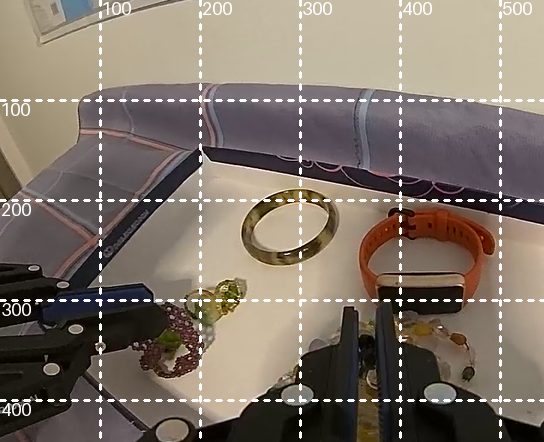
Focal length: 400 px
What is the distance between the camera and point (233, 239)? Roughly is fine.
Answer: 27 centimeters.
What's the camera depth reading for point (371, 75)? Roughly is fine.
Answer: Around 28 centimeters.
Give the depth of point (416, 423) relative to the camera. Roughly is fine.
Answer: Its depth is about 7 centimeters.
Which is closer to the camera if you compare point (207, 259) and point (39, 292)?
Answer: Point (39, 292) is closer.
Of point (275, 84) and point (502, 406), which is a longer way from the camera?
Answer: Point (275, 84) lies farther out.
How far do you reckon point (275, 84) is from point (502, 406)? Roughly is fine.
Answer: Somewhere around 31 centimeters.
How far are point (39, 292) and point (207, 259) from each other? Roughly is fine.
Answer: That's roughly 12 centimeters.
